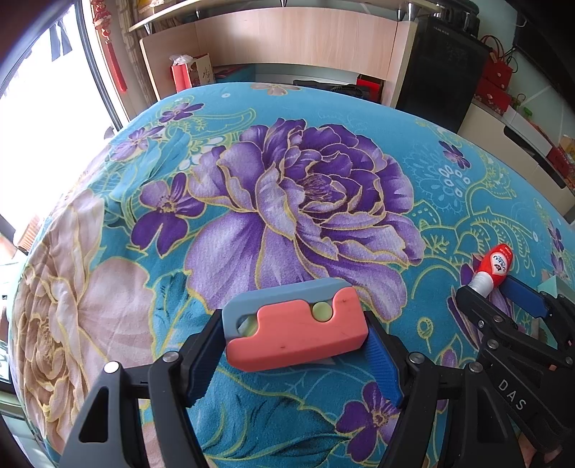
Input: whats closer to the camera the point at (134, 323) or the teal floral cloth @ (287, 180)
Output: point at (134, 323)
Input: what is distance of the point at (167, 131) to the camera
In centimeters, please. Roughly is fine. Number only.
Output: 21
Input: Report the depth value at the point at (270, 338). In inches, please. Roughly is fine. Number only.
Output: 4
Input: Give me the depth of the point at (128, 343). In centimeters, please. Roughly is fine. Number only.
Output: 11
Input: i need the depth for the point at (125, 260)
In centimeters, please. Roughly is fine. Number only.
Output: 13
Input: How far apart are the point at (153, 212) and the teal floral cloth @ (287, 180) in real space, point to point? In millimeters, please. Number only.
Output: 112
